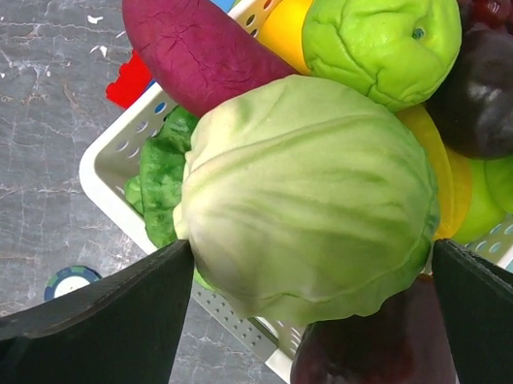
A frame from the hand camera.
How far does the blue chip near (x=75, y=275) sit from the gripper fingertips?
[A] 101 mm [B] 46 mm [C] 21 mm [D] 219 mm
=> D
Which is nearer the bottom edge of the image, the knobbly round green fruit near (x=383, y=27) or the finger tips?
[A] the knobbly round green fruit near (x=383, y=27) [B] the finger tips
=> B
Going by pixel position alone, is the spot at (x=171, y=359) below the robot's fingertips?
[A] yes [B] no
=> A
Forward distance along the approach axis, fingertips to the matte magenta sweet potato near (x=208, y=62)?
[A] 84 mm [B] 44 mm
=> A
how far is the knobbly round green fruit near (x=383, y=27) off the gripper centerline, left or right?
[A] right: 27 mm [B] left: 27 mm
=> A
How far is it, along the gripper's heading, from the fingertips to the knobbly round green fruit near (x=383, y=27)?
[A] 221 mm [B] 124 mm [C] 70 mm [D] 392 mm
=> C
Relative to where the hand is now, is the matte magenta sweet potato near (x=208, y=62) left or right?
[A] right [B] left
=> B
